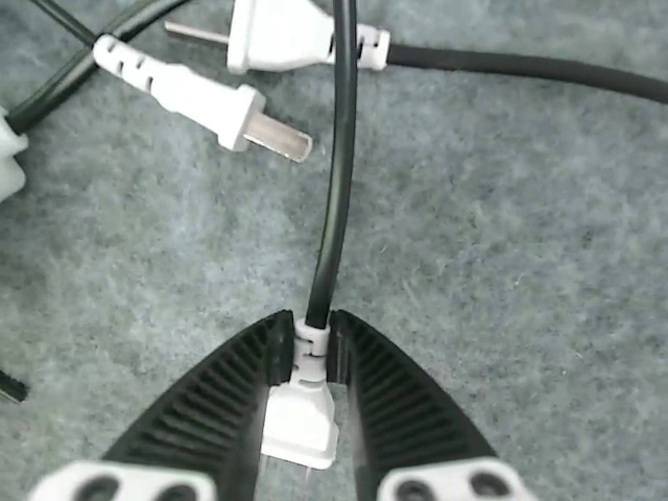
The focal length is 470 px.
<question>Tell me how far into the scene the white two-prong plug near [301, 416] sits, measured from the camera. Use a full sentence.</question>
<answer>The camera is separated from the white two-prong plug near [301, 416] by 12.8 centimeters.</answer>
<question>From the camera, how far is the spot at pixel [354, 196]? Use a full sentence.</question>
<answer>The spot at pixel [354, 196] has a depth from the camera of 13.6 centimeters.</answer>
<question>The white two-prong plug near [301, 416] from the spot at pixel [217, 199], distance? Use a full sentence.</question>
<answer>Between the white two-prong plug near [301, 416] and the spot at pixel [217, 199], the distance is 6.5 centimeters.</answer>
<question>in the picture how much farther away the spot at pixel [97, 78] is than the spot at pixel [198, 471]
Use a full sentence.</question>
<answer>The front-to-back separation from the spot at pixel [198, 471] back to the spot at pixel [97, 78] is 5.4 centimeters.</answer>
<question>Say the depth of the spot at pixel [558, 385]. Use a full sentence.</question>
<answer>The distance from the camera to the spot at pixel [558, 385] is 14.7 centimeters.</answer>
<question>distance from camera to the spot at pixel [217, 199]? Use a full sentence.</question>
<answer>Seen from the camera, the spot at pixel [217, 199] lies at a depth of 13.7 centimeters.</answer>
